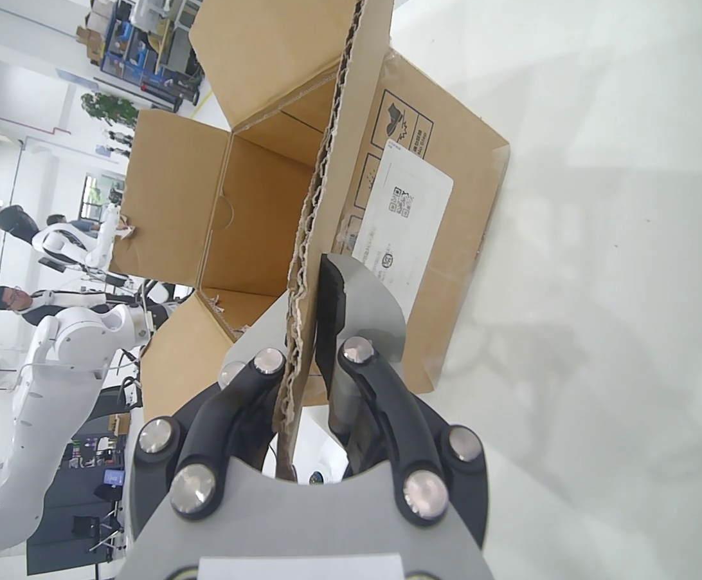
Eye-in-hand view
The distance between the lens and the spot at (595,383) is 0.19 metres.
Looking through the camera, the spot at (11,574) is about 3.04 metres away.
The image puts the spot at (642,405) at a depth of 0.17 metres.
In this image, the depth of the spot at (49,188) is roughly 4.40 metres.
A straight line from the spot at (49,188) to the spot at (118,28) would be 2.80 metres long.
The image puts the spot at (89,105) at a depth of 4.31 metres.
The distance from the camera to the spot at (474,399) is 0.24 metres.
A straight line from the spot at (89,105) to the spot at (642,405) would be 6.82 metres long.
